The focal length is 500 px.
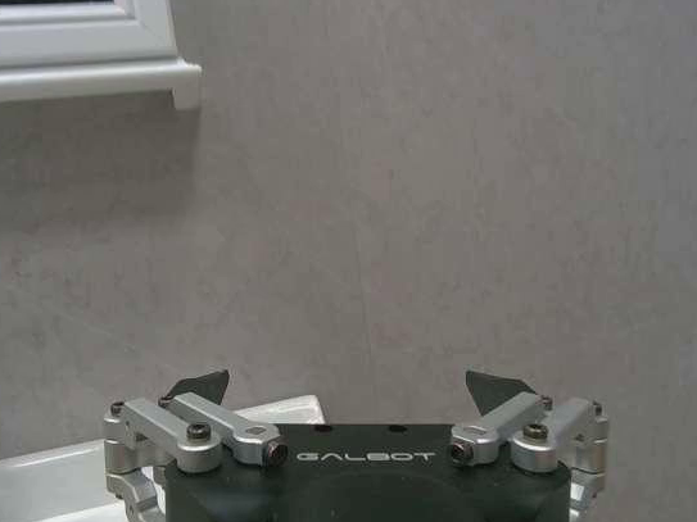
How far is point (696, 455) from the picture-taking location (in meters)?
0.815

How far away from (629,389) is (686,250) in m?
0.228

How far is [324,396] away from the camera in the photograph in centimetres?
63.3

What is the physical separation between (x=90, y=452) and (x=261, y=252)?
0.293 m

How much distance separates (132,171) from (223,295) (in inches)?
6.86

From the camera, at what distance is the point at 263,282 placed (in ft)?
1.971

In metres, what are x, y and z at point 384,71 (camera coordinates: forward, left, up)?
(0.625, -0.044, 0.236)

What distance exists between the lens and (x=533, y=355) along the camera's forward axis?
0.718 meters

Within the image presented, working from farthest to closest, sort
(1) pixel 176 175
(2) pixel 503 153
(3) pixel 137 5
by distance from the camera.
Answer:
(2) pixel 503 153
(1) pixel 176 175
(3) pixel 137 5

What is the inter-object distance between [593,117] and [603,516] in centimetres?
59.8

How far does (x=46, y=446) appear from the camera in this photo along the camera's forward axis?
1.779 ft

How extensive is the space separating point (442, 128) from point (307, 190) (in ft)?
0.641

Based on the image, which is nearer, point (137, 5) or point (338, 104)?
point (137, 5)

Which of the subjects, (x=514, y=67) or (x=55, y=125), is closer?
(x=55, y=125)

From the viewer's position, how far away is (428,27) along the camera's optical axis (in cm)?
63.7

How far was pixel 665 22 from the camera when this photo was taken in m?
0.741

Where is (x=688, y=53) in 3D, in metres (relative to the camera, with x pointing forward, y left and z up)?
(0.757, -0.497, 0.305)

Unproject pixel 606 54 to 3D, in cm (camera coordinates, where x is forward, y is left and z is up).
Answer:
(71.7, -36.0, 29.0)

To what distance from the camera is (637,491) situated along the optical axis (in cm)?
78.9

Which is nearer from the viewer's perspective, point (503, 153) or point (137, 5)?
point (137, 5)

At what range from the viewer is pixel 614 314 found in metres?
0.753

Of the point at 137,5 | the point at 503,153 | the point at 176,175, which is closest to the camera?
the point at 137,5

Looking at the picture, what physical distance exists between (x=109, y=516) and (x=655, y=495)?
792 millimetres
